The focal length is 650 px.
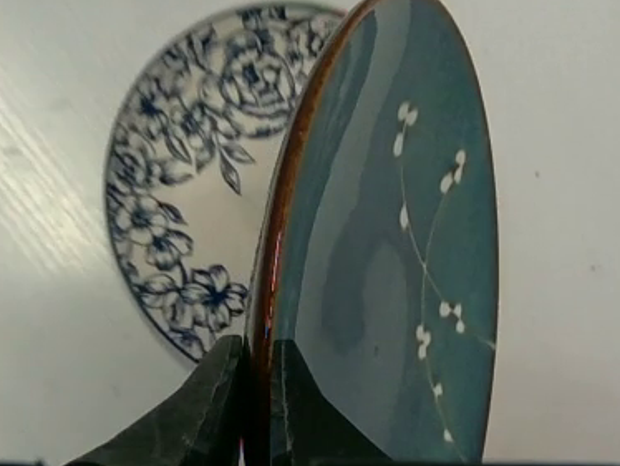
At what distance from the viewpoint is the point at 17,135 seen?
0.348 meters

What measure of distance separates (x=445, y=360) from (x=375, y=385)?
49 millimetres

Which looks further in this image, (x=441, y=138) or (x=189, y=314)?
(x=189, y=314)

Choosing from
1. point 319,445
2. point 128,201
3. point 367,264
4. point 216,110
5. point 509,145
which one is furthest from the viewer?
point 509,145

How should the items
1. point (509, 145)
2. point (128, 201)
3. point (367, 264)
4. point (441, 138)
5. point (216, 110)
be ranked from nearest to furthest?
1. point (367, 264)
2. point (441, 138)
3. point (128, 201)
4. point (216, 110)
5. point (509, 145)

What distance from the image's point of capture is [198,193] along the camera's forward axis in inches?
14.09

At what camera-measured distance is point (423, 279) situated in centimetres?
21.4

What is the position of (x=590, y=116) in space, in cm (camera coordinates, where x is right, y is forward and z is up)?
(20.2, 48.0, 8.3)

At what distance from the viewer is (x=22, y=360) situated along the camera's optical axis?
339mm

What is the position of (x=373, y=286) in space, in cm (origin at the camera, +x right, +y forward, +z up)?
(1.8, 18.6, -1.5)

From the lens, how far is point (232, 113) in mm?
368

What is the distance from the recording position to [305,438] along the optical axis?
0.283 ft

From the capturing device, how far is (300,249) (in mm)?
147

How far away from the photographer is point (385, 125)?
0.180m

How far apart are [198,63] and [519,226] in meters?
0.242

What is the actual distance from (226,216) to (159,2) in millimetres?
132

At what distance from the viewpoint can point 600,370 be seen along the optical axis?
467mm

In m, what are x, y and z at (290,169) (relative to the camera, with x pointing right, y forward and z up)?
(-0.004, 0.138, 0.013)

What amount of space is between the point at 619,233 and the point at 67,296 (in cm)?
38.2

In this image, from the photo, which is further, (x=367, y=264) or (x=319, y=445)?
(x=367, y=264)

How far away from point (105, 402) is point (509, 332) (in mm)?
266

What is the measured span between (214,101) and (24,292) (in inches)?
5.79

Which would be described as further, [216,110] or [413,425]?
[216,110]
